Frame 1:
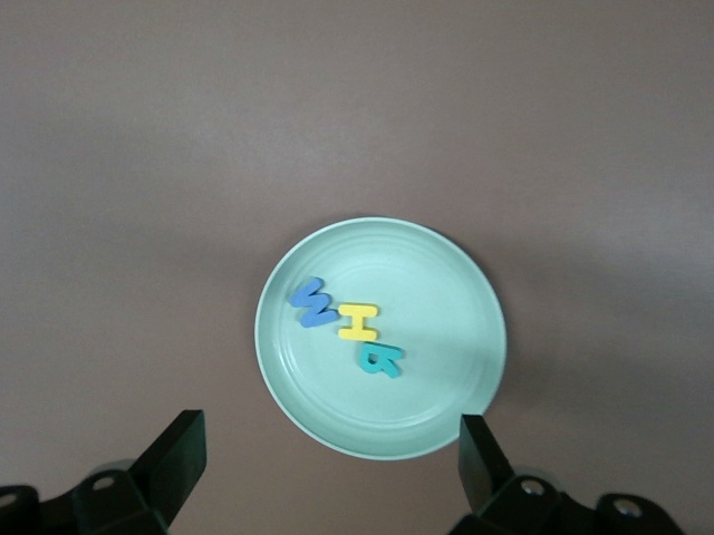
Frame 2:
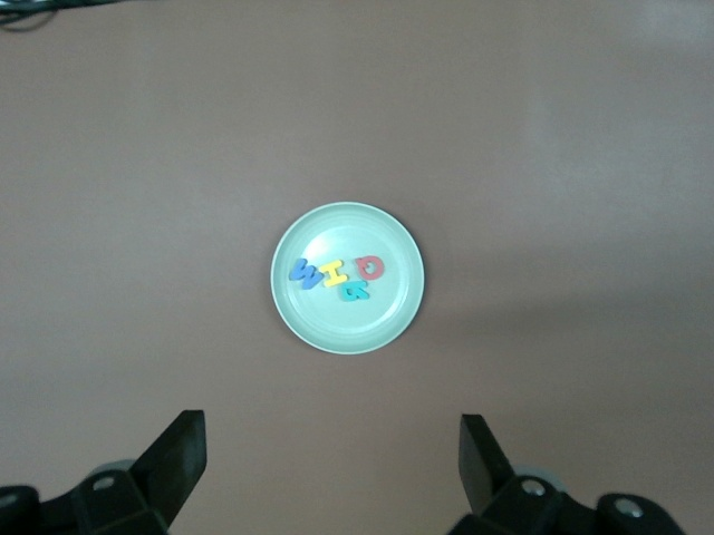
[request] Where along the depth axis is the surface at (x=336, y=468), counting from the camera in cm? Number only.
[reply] 60.9
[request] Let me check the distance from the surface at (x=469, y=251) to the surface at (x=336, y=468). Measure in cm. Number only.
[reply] 35.6
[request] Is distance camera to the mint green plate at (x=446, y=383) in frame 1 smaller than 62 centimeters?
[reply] Yes
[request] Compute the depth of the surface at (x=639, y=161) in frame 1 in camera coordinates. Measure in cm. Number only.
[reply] 31.3
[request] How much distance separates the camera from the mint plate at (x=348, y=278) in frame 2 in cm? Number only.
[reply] 58.4
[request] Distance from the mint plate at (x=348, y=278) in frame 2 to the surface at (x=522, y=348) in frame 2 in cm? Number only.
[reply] 25.9
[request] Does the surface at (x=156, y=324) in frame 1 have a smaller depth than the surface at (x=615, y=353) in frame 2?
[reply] Yes
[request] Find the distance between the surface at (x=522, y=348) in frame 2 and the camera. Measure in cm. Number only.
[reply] 59.5
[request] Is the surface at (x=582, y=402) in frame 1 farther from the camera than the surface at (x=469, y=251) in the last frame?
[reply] No
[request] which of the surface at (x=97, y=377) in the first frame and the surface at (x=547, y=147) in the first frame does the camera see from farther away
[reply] surface at (x=97, y=377) in the first frame
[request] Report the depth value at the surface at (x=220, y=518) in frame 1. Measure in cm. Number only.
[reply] 42.1
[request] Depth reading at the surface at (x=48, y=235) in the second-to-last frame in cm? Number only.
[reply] 40.4
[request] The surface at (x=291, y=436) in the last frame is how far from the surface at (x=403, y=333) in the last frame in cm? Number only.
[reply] 21.4
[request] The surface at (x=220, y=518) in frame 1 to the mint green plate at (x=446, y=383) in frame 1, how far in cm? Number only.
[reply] 26.6
